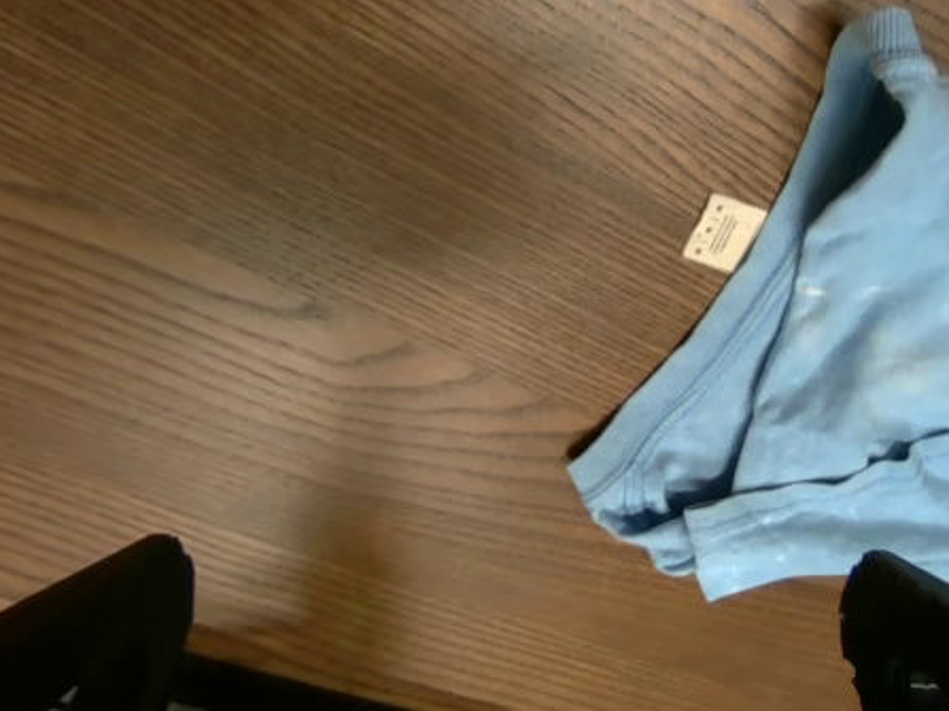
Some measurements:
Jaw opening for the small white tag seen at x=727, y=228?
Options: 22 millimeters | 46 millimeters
22 millimeters
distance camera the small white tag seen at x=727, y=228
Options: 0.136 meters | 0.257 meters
0.257 meters
